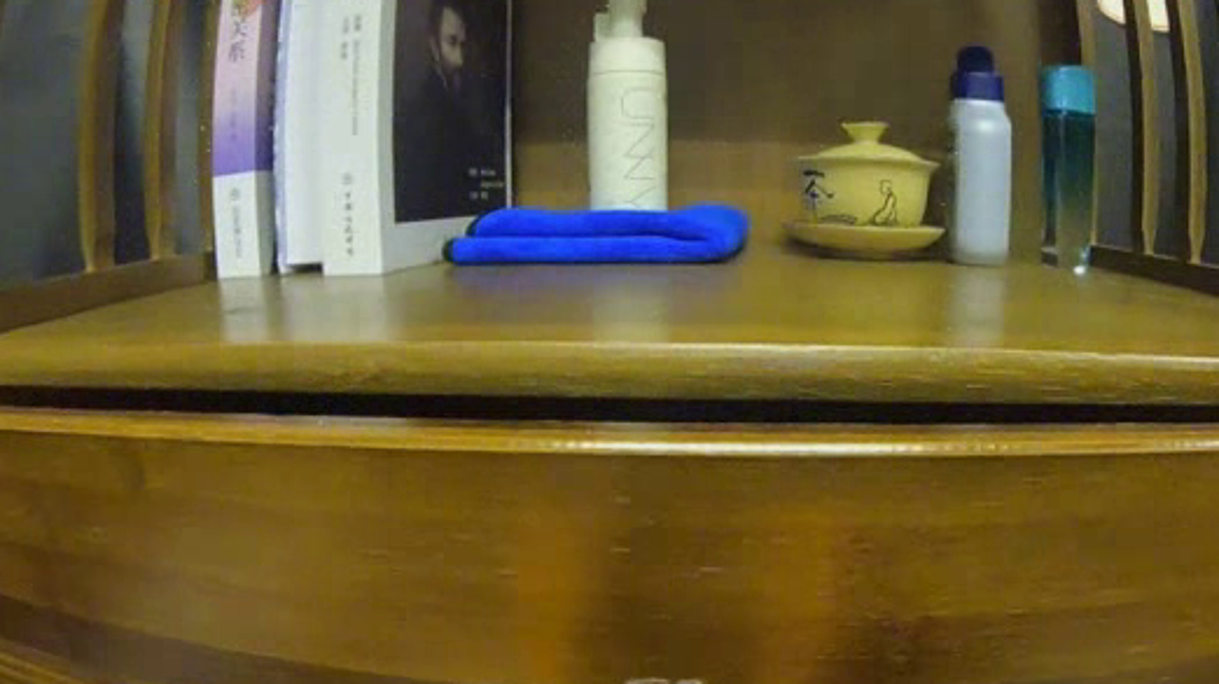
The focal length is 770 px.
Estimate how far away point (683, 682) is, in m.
0.154
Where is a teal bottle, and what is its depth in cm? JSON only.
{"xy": [1068, 159], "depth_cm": 37.7}
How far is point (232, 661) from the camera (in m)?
0.166
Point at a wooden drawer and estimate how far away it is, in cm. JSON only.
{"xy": [678, 584], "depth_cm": 14.9}
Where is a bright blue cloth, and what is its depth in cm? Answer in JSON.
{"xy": [601, 234], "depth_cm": 35.4}
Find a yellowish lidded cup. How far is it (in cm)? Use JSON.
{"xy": [867, 187], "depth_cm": 36.2}
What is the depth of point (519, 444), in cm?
14.5
